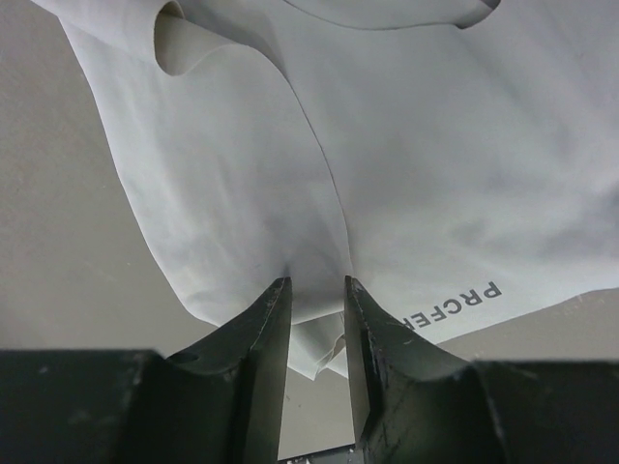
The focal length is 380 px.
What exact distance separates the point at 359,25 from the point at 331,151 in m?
0.04

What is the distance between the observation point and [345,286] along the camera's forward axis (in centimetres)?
13.4

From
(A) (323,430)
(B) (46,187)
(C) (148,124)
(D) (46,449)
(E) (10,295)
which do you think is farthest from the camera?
(E) (10,295)

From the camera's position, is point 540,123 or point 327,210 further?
point 327,210

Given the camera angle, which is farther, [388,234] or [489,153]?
[388,234]

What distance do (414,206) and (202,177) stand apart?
0.08 metres

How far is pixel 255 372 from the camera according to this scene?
6.4cm

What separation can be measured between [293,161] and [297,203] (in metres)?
0.02

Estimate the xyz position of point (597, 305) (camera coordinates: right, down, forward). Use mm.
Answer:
(105, 27, 139)

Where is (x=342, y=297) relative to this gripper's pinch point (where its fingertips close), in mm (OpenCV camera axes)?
(11, 8, 9)

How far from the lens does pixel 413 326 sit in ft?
0.55

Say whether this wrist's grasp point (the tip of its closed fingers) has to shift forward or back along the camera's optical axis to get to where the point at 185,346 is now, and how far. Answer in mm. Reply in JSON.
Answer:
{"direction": "forward", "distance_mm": 80}

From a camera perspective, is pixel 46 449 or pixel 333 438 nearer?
pixel 46 449

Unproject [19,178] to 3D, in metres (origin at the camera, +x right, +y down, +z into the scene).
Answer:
(-0.154, -0.028, 0.195)

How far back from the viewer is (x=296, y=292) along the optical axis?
0.521ft

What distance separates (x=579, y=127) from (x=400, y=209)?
60mm

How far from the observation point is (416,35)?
0.11m

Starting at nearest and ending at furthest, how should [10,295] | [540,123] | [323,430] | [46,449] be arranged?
[46,449] < [540,123] < [323,430] < [10,295]

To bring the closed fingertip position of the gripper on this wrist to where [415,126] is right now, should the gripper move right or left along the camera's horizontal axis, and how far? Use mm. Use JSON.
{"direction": "right", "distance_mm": 32}

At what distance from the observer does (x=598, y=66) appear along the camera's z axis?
103 millimetres

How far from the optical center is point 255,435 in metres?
0.07

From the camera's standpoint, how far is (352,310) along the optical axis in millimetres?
108

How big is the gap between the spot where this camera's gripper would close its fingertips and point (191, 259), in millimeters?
58

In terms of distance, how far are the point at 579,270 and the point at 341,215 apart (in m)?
0.09

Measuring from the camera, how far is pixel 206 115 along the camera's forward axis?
5.44 inches

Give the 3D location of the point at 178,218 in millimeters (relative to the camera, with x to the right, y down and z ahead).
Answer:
(-57, -6, 159)

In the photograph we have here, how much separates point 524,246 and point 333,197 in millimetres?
72
